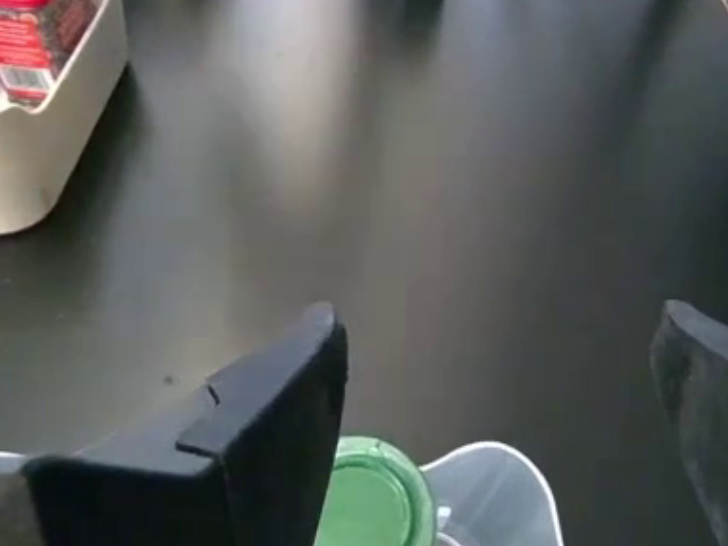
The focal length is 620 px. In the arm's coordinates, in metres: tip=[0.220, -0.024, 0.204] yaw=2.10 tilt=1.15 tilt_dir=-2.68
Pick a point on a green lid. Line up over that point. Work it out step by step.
Green lid: at (370, 499)
Going straight down, the gripper lands at: (432, 512)
Gap right in the image ≈ -0.016 m
Gap up in the image ≈ 0.002 m
Image right, in the arm's axes = (cos(yaw), sin(yaw)) = (cos(2.10), sin(2.10)) = (-0.505, 0.863)
Image up, in the arm's axes = (-sin(yaw), cos(yaw)) = (-0.863, -0.505)
Move = gap right * image right + gap up * image up = -0.016 * (-0.505, 0.863) + 0.002 * (-0.863, -0.505) = (0.006, -0.015) m
Goal = tip + move = (0.220, -0.024) + (0.006, -0.015) = (0.226, -0.039) m
Distance to move = sqrt(0.006^2 + (-0.015)^2) = 0.016 m
Lined up before moving (within 0.02 m)? 0.016 < 0.02, so yes
